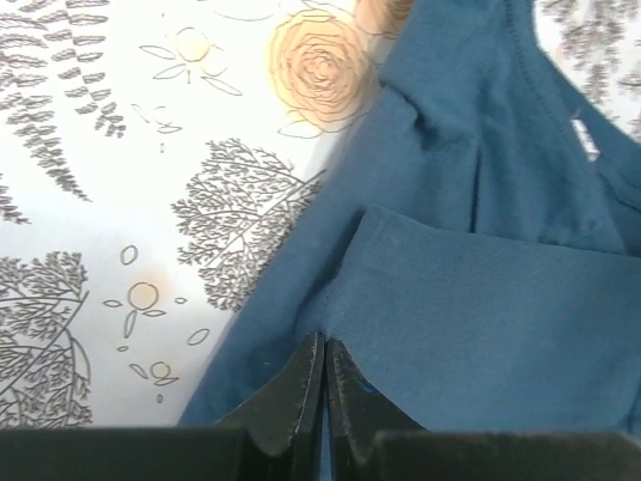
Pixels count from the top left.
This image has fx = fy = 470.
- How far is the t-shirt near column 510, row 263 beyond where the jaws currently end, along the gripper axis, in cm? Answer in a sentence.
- The forward distance from the fingertips along the approach axis to the t-shirt near column 510, row 263 is 4.5 cm.
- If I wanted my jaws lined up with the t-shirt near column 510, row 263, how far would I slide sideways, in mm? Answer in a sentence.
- The sideways correction needed to align the end effector with the t-shirt near column 510, row 263 is 72 mm to the right.
